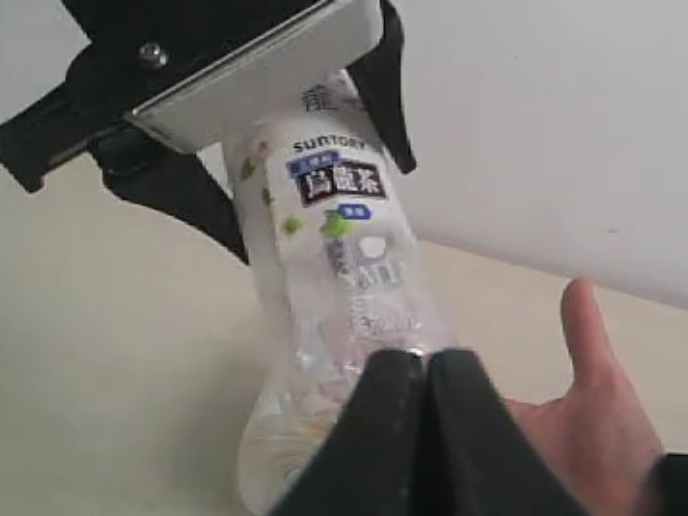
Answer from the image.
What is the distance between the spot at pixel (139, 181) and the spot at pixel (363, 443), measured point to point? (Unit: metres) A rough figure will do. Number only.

0.21

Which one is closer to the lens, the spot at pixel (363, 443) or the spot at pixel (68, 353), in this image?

spot at pixel (363, 443)

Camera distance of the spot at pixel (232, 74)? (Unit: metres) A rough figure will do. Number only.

0.24

